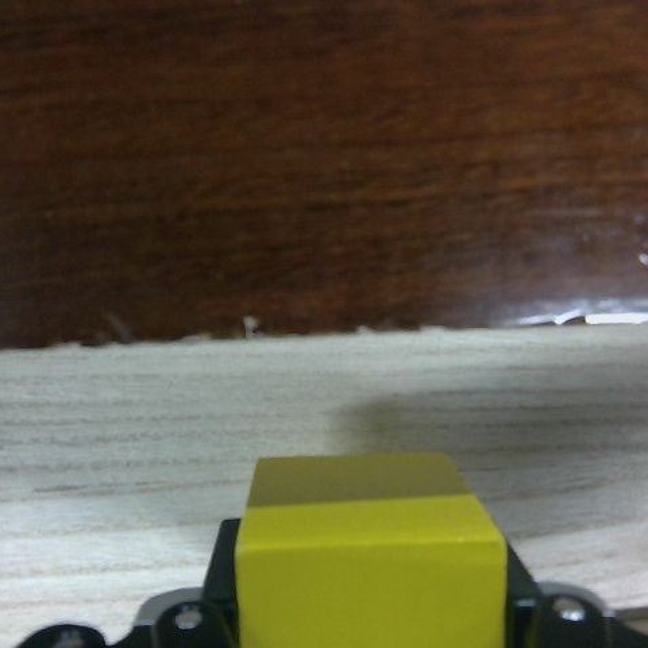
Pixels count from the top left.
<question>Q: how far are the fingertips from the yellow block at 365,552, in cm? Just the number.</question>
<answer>5.2</answer>
